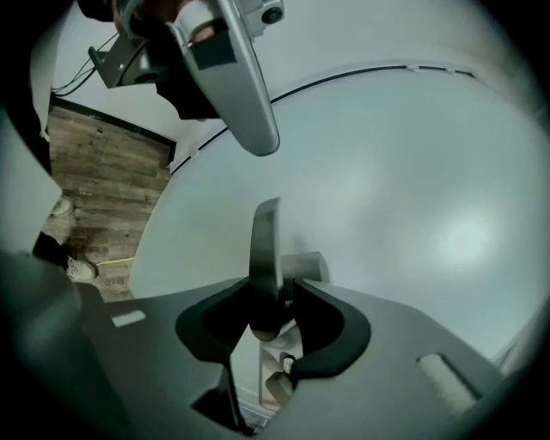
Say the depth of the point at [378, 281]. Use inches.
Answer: Approximately 12.4 inches.
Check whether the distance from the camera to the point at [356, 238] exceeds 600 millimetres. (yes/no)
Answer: No.
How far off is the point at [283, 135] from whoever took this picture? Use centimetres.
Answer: Approximately 51.8 centimetres.
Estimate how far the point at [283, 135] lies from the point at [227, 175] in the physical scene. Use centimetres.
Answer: Approximately 33.0 centimetres.
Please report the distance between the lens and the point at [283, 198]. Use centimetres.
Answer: Approximately 48.4 centimetres.
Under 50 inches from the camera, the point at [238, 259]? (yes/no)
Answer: Yes.
